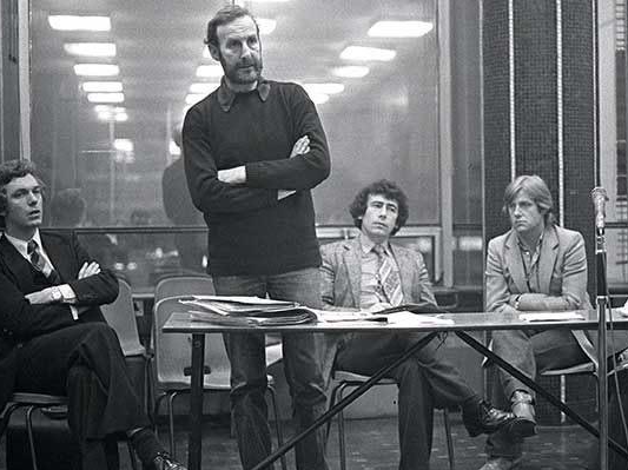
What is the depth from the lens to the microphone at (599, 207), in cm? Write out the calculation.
Opposite edges: (597, 186), (603, 234)
Actual size parallel to the image plane ~ 13.9 cm
Apparent size = sqrt((603 - 597)**2 + (234 - 186)**2) = 48 px
Focal length ~ 1140 px
Distance from the camera = focal length * actual size / apparent size = 1140 * 13.9 / 48 = 330.1 cm
